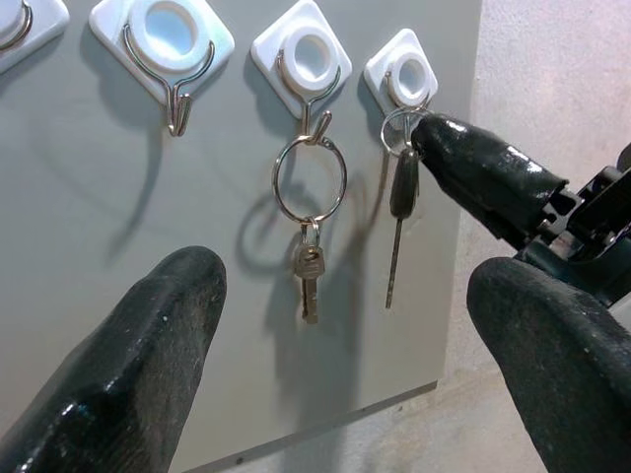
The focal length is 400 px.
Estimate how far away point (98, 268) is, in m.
0.16
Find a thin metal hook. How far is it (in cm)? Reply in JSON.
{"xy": [178, 103], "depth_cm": 16.5}
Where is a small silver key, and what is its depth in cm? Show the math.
Position in the image: (310, 255)
Opposite edges: (310, 244), (310, 323)
Span in pixels = 323 − 244 = 79 px
True span ≈ 4.2 cm
Distance = focal length × true span / span in pixels = 400 × 4.2 / 79 = 21.3 cm
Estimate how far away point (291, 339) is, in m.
0.22
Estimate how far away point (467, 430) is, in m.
0.34
